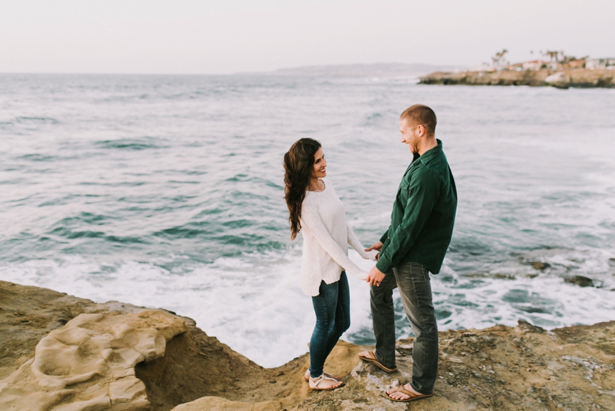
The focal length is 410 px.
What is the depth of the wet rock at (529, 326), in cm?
435.7
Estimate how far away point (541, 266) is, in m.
7.002
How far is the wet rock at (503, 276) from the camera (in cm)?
676.2
